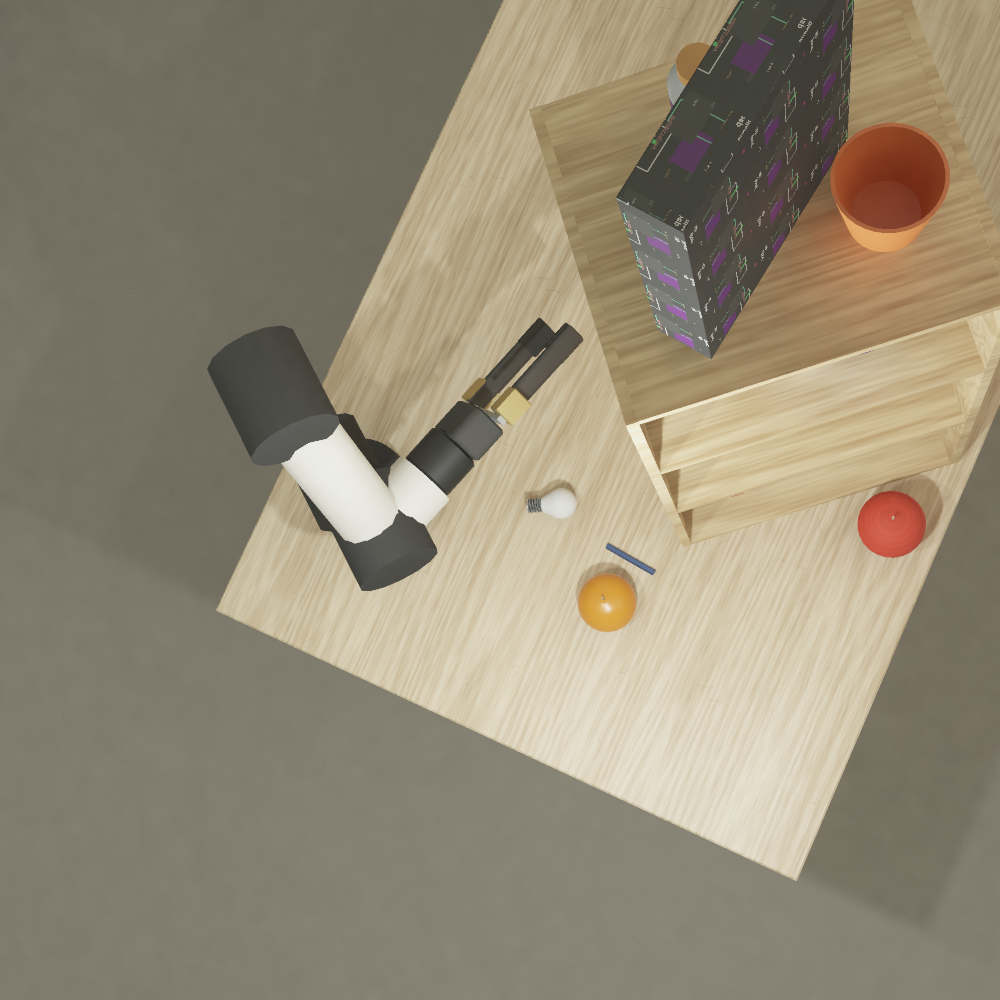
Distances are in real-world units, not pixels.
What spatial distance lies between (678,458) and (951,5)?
30.04 inches

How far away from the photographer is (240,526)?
2.799 meters

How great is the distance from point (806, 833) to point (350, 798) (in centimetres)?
110.0

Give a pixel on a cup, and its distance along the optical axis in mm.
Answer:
[889, 184], 1261 mm

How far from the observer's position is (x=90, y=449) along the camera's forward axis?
287.5cm

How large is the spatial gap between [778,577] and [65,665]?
4.781 feet

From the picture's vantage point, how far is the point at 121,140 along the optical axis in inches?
117.21

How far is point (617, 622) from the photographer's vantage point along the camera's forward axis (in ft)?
5.812

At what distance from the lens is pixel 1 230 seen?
2.987 meters

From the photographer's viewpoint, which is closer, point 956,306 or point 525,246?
point 956,306

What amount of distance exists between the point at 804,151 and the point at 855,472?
0.681m

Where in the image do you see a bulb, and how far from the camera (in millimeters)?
(554, 504), 1821 millimeters

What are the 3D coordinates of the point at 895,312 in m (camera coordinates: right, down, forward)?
(0.294, -0.140, 1.246)

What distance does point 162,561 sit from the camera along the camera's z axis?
2813 millimetres

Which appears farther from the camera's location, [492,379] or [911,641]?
[911,641]

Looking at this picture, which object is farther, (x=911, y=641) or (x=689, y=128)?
(x=911, y=641)

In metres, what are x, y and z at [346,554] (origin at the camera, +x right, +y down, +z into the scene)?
(-0.153, 0.054, 1.669)

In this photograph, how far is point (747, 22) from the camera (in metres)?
1.011

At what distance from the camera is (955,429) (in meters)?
1.670
